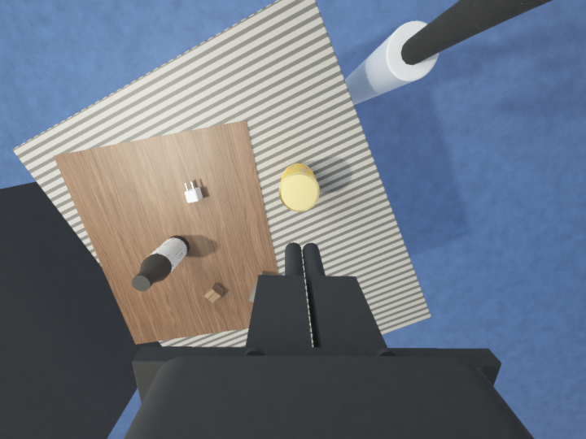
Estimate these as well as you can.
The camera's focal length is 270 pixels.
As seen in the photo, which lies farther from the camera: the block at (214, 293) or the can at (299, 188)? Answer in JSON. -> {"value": "block"}
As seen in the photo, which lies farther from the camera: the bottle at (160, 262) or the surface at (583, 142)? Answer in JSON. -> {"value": "surface at (583, 142)"}
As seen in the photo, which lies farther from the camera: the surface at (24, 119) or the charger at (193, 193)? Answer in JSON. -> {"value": "surface at (24, 119)"}
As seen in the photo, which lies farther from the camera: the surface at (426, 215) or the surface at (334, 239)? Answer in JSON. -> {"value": "surface at (426, 215)"}
